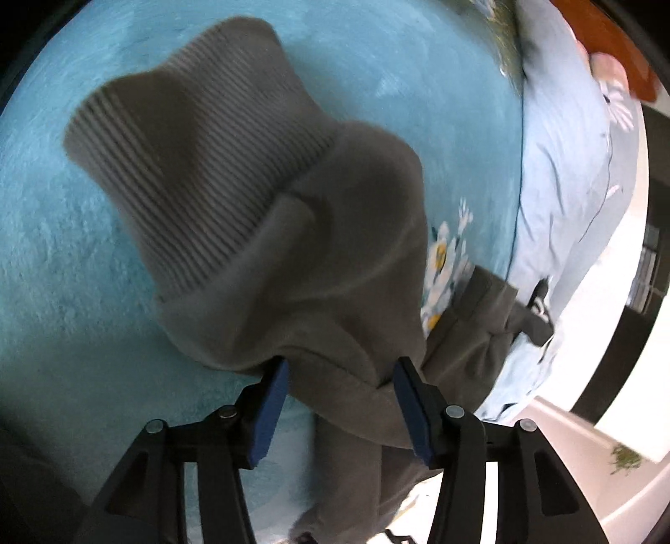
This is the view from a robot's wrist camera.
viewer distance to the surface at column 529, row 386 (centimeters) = 31
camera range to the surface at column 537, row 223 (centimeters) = 26
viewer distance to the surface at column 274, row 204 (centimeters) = 8
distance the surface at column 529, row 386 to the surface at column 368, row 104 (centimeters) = 42
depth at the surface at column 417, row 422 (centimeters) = 8
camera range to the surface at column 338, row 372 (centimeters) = 12
